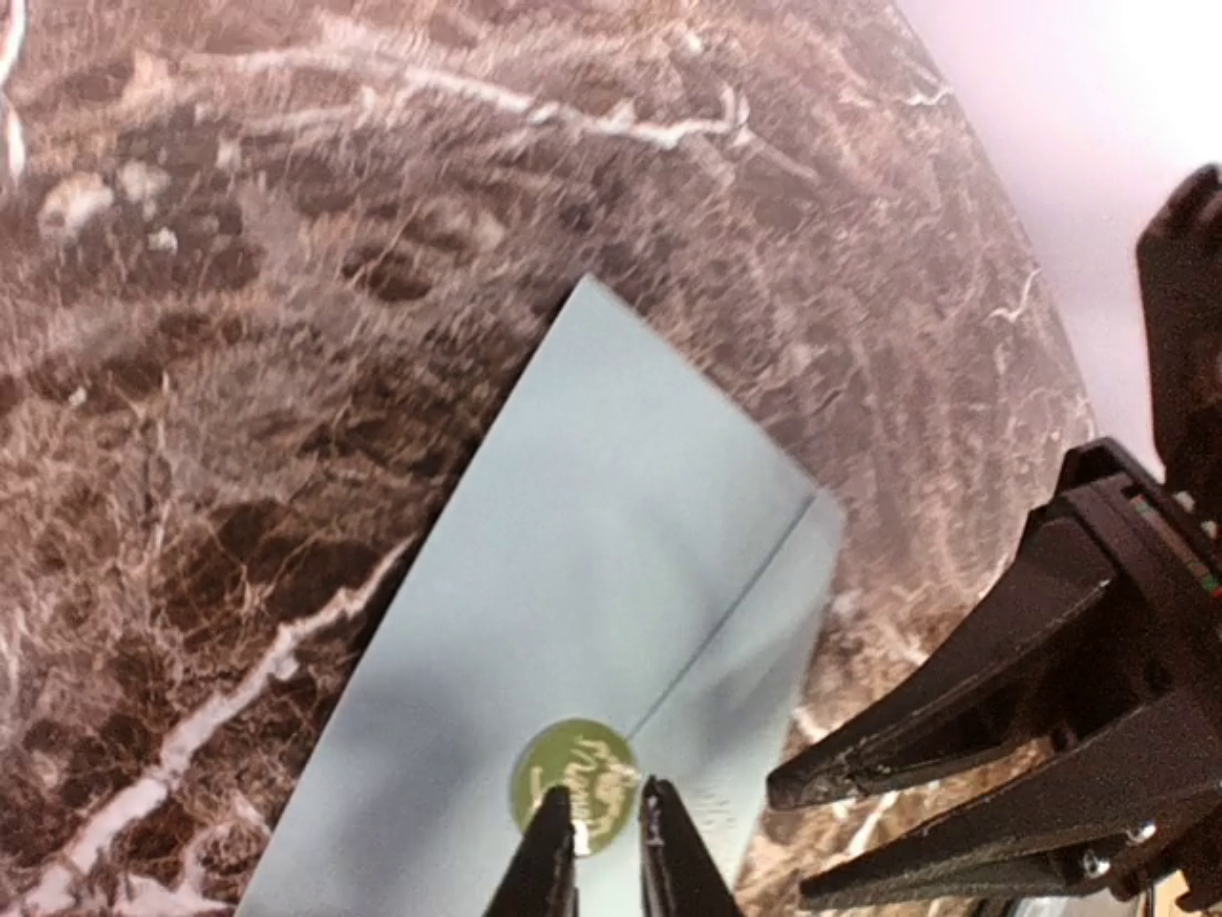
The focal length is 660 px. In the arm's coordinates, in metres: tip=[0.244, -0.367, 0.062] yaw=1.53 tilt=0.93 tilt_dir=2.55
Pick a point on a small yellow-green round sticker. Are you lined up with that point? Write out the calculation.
Small yellow-green round sticker: at (583, 755)
Going straight down, the gripper lands at: (510, 780)
Error right in the picture: about 0.016 m
Error up in the picture: about 0.005 m
Picture right, in the arm's axes = (cos(yaw), sin(yaw)) = (cos(1.53), sin(1.53)) = (0.041, 0.999)
Picture up, in the arm's axes = (-sin(yaw), cos(yaw)) = (-0.999, 0.041)
Move = error right * picture right + error up * picture up = 0.016 * (0.041, 0.999) + 0.005 * (-0.999, 0.041) = (-0.004, 0.016) m
New position = tip + move = (0.244, -0.367) + (-0.004, 0.016) = (0.240, -0.351) m
Distance to move = sqrt((-0.004)^2 + 0.016^2) = 0.016 m
Lined up (within 0.02 m)? 0.016 < 0.02, so yes
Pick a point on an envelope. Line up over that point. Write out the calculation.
Envelope: at (621, 572)
Going straight down, the gripper lands at: (510, 780)
Error right in the picture: about 0.026 m
Error up in the picture: about 0.045 m
Picture right, in the arm's axes = (cos(yaw), sin(yaw)) = (cos(1.53), sin(1.53)) = (0.041, 0.999)
Picture up, in the arm's axes = (-sin(yaw), cos(yaw)) = (-0.999, 0.041)
Move = error right * picture right + error up * picture up = 0.026 * (0.041, 0.999) + 0.045 * (-0.999, 0.041) = (-0.044, 0.028) m
New position = tip + move = (0.244, -0.367) + (-0.044, 0.028) = (0.200, -0.339) m
Distance to move = sqrt((-0.044)^2 + 0.028^2) = 0.052 m
Lined up to begin with (within 0.02 m)? 0.052 >= 0.02, so no
